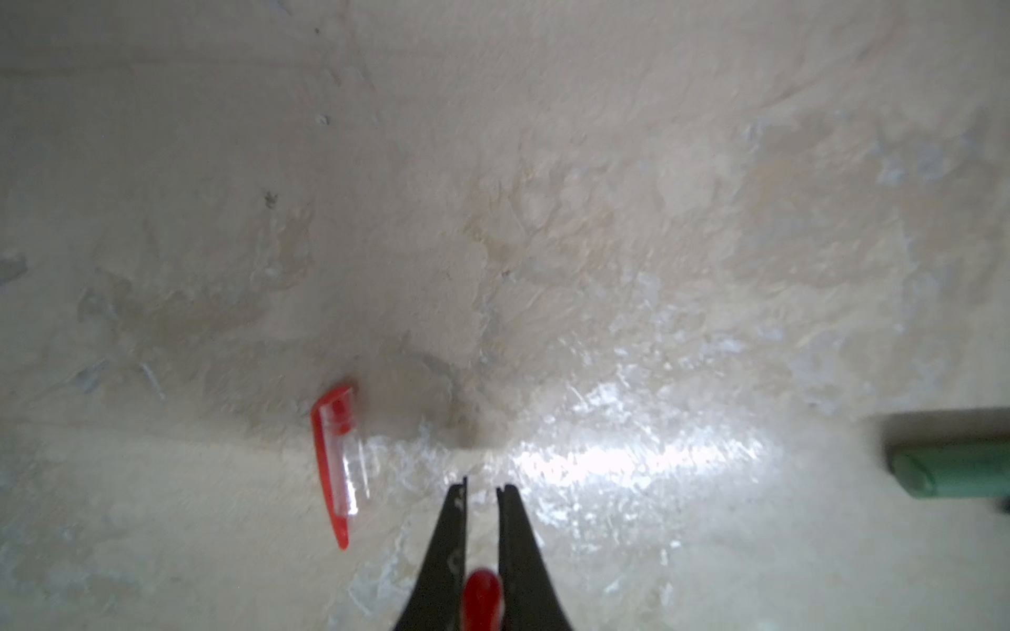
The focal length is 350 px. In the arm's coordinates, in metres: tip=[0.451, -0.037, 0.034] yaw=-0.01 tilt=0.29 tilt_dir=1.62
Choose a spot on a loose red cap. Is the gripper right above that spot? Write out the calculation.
Loose red cap: at (335, 454)
Spot straight below the gripper: (482, 468)
Gap right in the picture: about -0.042 m
Gap up in the picture: about 0.009 m
Picture right, in the arm's axes = (cos(yaw), sin(yaw)) = (cos(-0.01), sin(-0.01)) = (1.000, -0.010)
Picture up, in the arm's axes = (-sin(yaw), cos(yaw)) = (0.010, 1.000)
Move = gap right * picture right + gap up * picture up = -0.042 * (1.000, -0.010) + 0.009 * (0.010, 1.000) = (-0.042, 0.009) m
Goal = tip + move = (0.451, -0.037) + (-0.042, 0.009) = (0.409, -0.028) m
Distance to move = sqrt((-0.042)^2 + 0.009^2) = 0.043 m
Lined up (within 0.02 m)? 0.043 >= 0.02, so no
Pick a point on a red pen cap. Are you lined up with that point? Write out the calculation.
Red pen cap: at (482, 596)
Spot straight below the gripper: (482, 468)
Gap right in the picture: about 0.001 m
Gap up in the picture: about 0.011 m (measured in the arm's xy plane; from this camera angle, the point appears below the landing spot)
Picture right, in the arm's axes = (cos(yaw), sin(yaw)) = (cos(-0.01), sin(-0.01)) = (1.000, -0.010)
Picture up, in the arm's axes = (-sin(yaw), cos(yaw)) = (0.010, 1.000)
Move = gap right * picture right + gap up * picture up = 0.001 * (1.000, -0.010) + 0.011 * (0.010, 1.000) = (0.001, 0.011) m
Goal = tip + move = (0.451, -0.037) + (0.001, 0.011) = (0.452, -0.026) m
Distance to move = sqrt(0.001^2 + 0.011^2) = 0.011 m
Lined up (within 0.02 m)? 0.011 < 0.02, so yes
